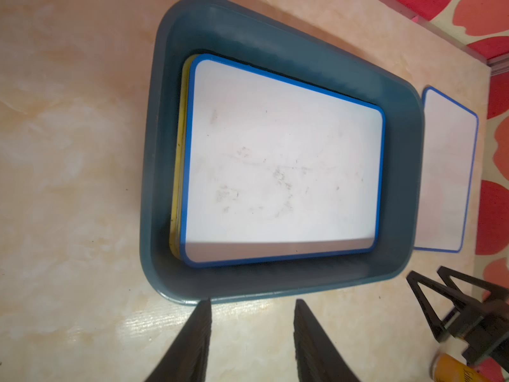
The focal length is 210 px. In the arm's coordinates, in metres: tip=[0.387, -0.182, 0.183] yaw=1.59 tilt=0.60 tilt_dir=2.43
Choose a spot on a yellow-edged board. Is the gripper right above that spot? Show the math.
Yellow-edged board: at (177, 185)
Going straight down, the gripper lands at: (197, 234)
Gap right in the image ≈ -0.019 m
Gap up in the image ≈ 0.049 m
Image right, in the arm's axes = (cos(yaw), sin(yaw)) = (cos(1.59), sin(1.59)) = (-0.019, 1.000)
Image up, in the arm's axes = (-sin(yaw), cos(yaw)) = (-1.000, -0.019)
Move = gap right × image right + gap up × image up = -0.019 × (-0.019, 1.000) + 0.049 × (-1.000, -0.019) = (-0.049, -0.020) m
Goal = tip + move = (0.387, -0.182) + (-0.049, -0.020) = (0.338, -0.202) m
Distance to move = √((-0.049)² + (-0.020)²) = 0.053 m
Lined up (within 0.02 m)? 0.053 ≥ 0.02, so no
